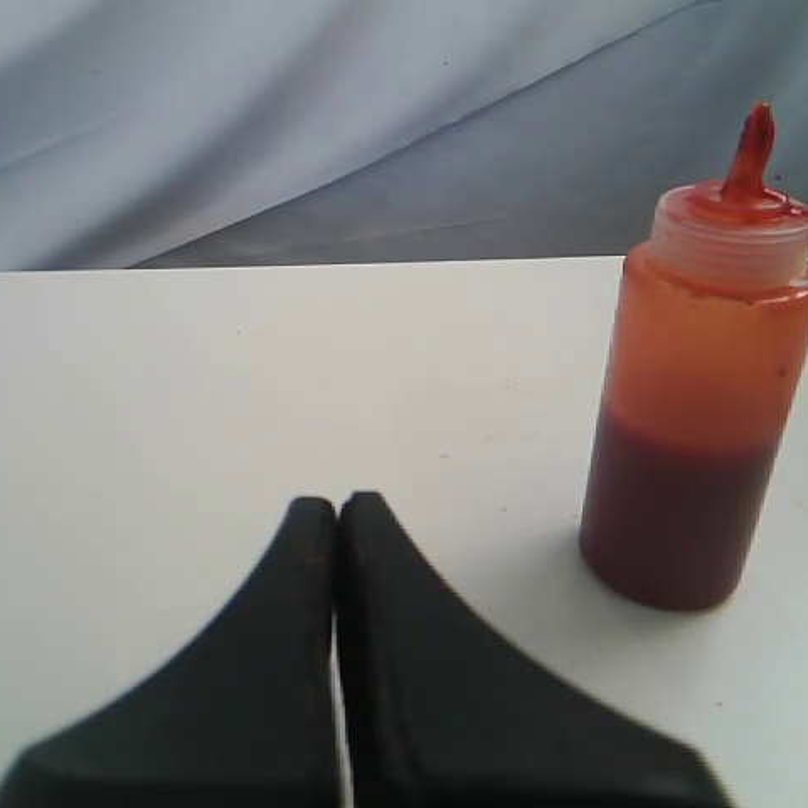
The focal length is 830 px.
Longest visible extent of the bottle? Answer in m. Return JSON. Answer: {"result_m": 0.205}
